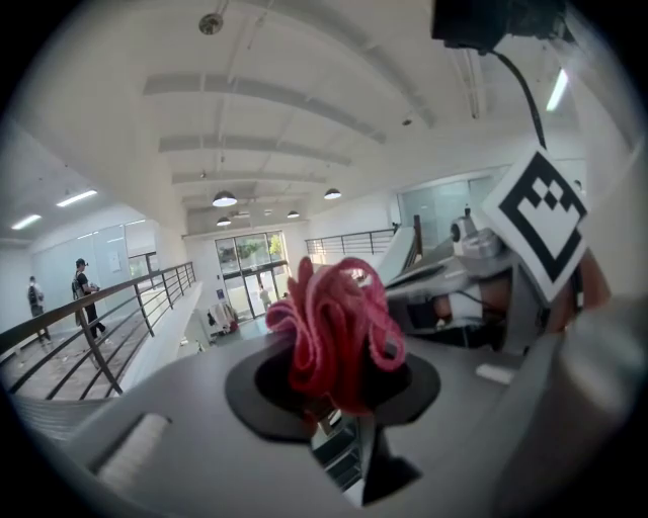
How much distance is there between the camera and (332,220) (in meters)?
6.660

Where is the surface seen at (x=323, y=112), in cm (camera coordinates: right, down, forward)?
(-4.5, -283.5, 245.3)

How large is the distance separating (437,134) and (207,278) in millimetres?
9513

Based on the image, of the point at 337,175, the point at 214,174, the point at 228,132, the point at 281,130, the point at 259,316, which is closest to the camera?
the point at 228,132

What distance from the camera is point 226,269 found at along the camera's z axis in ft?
20.618

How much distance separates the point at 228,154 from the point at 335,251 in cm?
535.2

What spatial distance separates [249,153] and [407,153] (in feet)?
14.231

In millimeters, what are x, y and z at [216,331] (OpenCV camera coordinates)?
(-4900, 3571, 5493)

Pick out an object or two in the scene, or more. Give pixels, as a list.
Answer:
- red cloth (339, 329)

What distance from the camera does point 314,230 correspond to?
769.5 cm

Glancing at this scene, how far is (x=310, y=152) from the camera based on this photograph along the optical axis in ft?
13.038

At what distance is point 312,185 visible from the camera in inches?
253.72

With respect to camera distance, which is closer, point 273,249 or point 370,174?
point 370,174

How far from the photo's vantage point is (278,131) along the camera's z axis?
2.929 meters

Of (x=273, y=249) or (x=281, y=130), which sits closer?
(x=281, y=130)

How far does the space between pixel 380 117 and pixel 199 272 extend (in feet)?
27.066

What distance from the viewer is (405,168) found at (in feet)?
12.330

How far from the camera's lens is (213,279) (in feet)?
18.836
